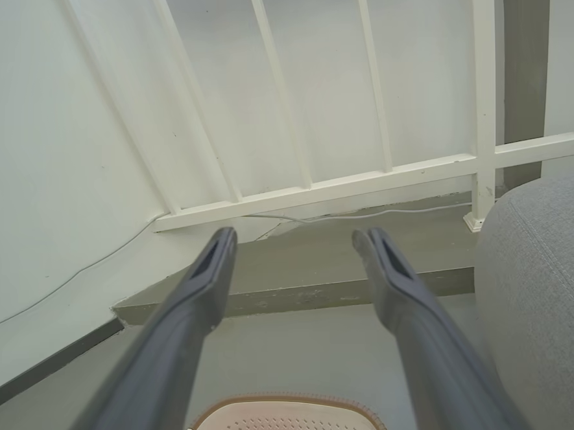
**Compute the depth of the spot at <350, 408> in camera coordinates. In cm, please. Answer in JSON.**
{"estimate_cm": 42.1}

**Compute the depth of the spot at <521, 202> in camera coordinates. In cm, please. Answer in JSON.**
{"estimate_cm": 39.9}

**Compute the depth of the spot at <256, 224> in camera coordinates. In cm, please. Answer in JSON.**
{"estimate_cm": 110.7}

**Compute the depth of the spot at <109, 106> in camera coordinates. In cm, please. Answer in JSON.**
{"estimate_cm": 78.7}

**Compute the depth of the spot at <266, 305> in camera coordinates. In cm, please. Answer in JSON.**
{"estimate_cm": 81.4}

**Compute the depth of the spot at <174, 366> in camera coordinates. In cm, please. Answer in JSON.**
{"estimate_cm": 6.6}

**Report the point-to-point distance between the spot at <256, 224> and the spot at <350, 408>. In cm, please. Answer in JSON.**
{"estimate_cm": 74.7}

